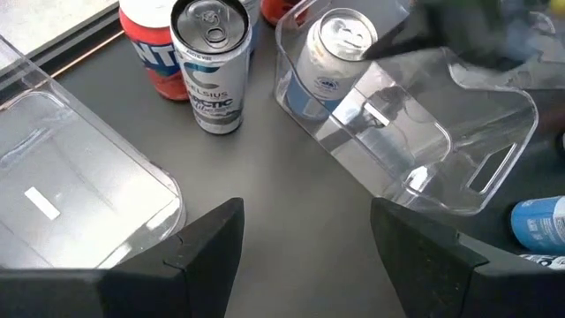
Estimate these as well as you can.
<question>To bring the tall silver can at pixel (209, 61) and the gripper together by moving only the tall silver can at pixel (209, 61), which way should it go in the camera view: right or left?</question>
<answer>Right</answer>
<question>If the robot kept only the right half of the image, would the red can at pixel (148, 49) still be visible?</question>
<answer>No</answer>
